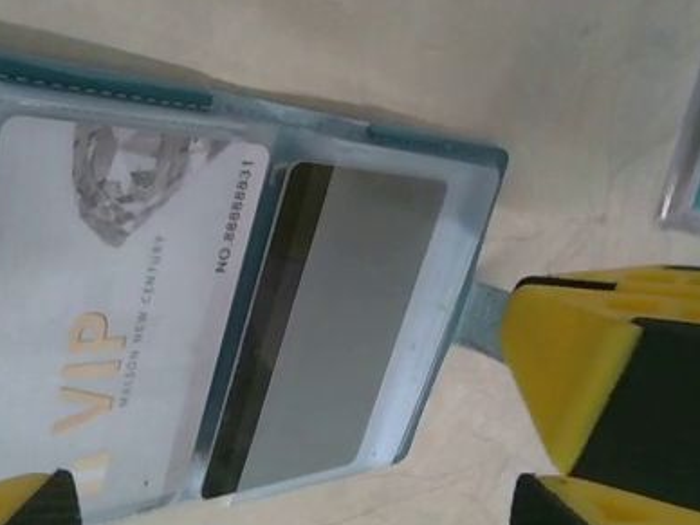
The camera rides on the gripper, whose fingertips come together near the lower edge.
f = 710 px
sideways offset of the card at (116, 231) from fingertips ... left by 3.3 centimetres
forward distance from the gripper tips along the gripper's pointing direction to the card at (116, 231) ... 5.1 centimetres
